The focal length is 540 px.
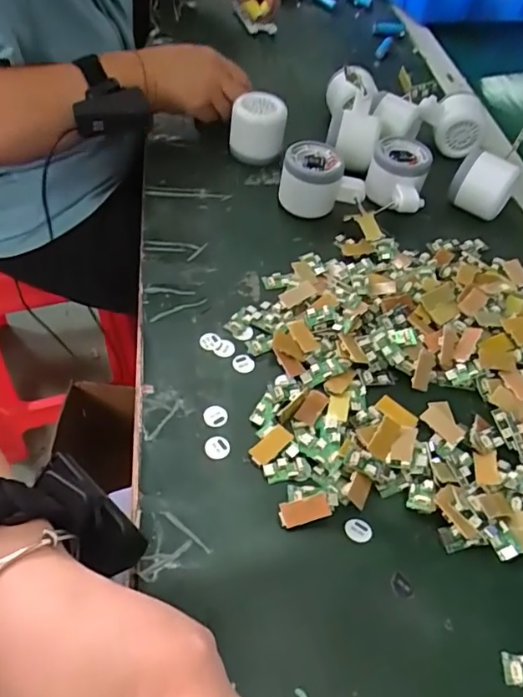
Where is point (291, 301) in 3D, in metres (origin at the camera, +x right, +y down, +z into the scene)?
(0.026, -0.040, 0.459)

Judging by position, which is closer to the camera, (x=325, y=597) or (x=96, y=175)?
(x=325, y=597)

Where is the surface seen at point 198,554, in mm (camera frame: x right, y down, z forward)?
(-37, 122, 317)

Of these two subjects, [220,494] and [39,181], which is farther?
[39,181]

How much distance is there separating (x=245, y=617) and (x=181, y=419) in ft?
0.451

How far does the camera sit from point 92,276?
0.813m

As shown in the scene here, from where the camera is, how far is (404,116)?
0.644 meters

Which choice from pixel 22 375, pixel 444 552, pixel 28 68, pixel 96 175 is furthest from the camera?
pixel 22 375

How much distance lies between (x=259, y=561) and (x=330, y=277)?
0.865ft

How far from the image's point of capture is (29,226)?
2.370ft

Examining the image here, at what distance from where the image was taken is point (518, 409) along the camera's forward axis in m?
0.412

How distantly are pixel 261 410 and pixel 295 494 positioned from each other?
68mm

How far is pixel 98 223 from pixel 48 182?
0.290 feet

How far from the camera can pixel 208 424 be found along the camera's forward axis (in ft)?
1.251

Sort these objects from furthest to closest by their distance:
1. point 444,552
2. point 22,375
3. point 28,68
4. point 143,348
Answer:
1. point 22,375
2. point 28,68
3. point 143,348
4. point 444,552

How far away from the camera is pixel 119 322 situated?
0.883 metres

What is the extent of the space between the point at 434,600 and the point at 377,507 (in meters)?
0.063

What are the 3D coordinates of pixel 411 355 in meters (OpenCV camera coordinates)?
(0.121, 0.006, 0.432)

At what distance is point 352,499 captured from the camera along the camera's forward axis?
35.8cm

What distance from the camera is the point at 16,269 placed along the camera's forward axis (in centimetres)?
80.4

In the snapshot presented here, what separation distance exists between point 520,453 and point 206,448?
232 mm

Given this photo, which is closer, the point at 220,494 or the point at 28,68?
the point at 220,494

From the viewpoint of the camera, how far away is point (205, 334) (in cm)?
42.9
